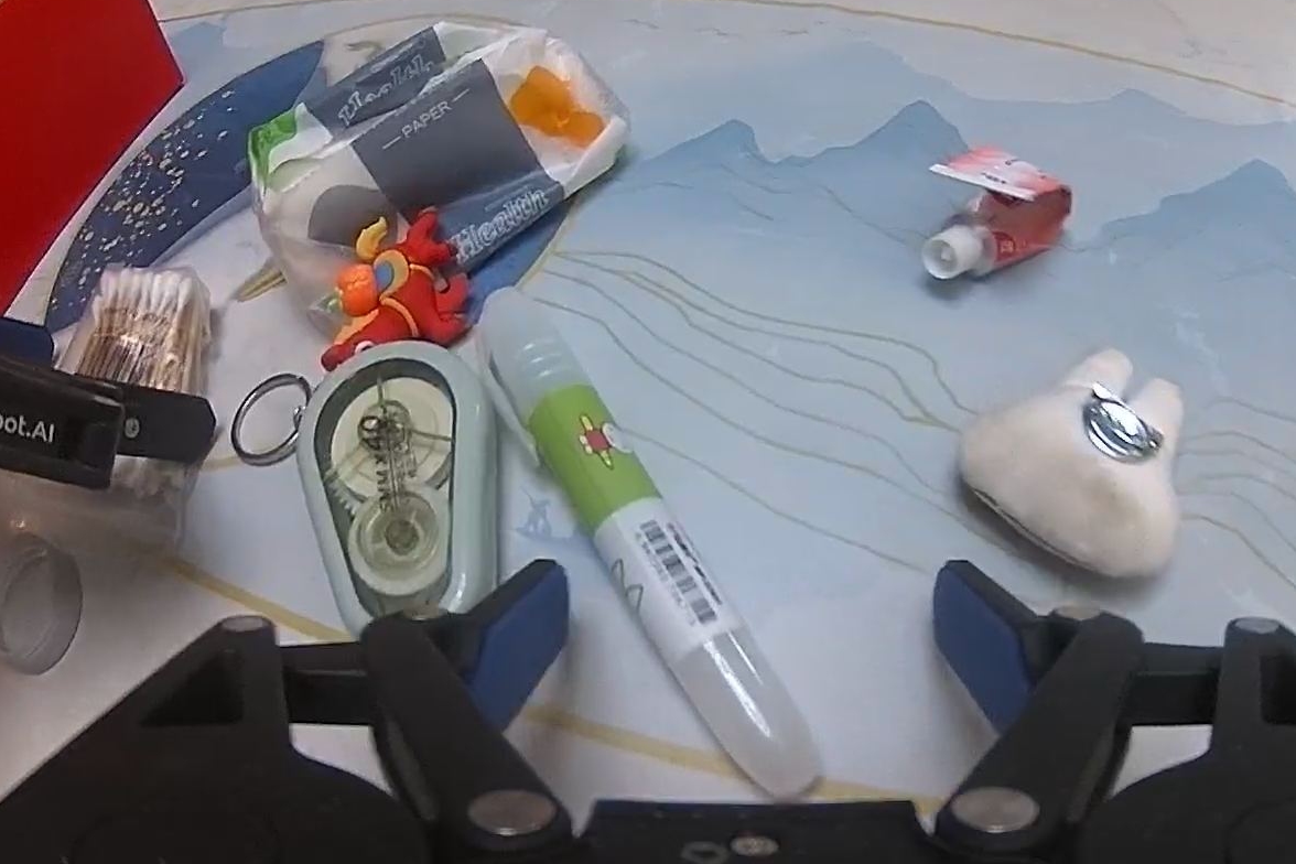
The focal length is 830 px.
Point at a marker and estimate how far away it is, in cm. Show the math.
Pixel: (654, 536)
Opposite edges: (606, 572), (680, 524)
Size in pixels = √((680 − 606)² + (572 − 524)²) = 88 px
Actual size ≈ 1.9 cm
Depth = focal length × actual size / size in pixels = 830 × 1.9 / 88 = 17.9 cm
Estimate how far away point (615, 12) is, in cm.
33.0
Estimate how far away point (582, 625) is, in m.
0.17
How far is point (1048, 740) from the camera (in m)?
0.07
